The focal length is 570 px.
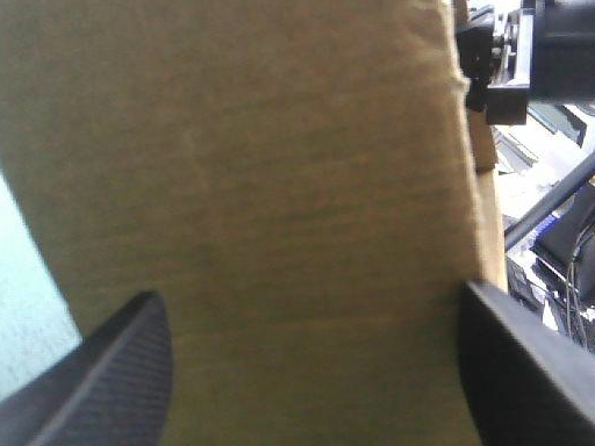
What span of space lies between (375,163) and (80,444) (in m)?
0.068

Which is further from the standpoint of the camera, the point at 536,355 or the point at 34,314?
the point at 34,314

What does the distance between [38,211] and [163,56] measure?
0.154 feet

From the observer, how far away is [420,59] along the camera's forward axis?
0.103 metres

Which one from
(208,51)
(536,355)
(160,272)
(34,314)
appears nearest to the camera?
(536,355)

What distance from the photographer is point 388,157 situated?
11.1 centimetres

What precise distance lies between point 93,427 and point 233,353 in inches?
2.12

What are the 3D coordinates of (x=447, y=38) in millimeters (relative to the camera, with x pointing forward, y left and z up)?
(101, -27, 33)

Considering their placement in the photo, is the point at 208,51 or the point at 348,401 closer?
the point at 208,51

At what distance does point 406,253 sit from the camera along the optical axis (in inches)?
4.66

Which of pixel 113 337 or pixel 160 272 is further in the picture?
pixel 160 272

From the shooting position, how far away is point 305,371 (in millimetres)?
135

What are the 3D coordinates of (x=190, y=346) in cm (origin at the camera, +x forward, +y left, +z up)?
(13.8, 2.5, -2.9)

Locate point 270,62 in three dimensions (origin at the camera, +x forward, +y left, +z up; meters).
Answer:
(0.107, 0.005, 0.031)

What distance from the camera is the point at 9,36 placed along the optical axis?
0.374 feet

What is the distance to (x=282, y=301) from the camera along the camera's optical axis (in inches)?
5.05

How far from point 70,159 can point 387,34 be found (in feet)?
0.233

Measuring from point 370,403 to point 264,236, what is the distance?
4.7 centimetres

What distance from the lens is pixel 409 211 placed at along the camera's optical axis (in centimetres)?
11.5

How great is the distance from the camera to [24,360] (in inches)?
15.09

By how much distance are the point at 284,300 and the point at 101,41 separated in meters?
0.066

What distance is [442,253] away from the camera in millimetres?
117

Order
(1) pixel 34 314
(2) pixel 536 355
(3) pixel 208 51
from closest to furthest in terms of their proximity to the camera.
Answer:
(2) pixel 536 355, (3) pixel 208 51, (1) pixel 34 314
